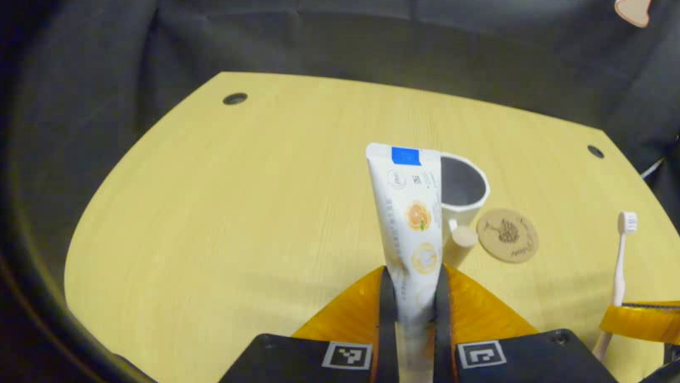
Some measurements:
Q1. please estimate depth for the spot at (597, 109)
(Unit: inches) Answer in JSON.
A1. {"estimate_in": 17.1}

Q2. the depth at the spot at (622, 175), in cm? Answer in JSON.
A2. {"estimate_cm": 36.6}

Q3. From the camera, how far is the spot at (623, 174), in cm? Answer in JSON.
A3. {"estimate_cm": 36.7}

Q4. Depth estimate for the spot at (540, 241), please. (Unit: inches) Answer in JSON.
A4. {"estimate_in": 11.5}

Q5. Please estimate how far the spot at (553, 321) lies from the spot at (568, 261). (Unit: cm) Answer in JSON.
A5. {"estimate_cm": 11.1}

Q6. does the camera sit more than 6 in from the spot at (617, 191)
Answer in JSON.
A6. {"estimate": true}

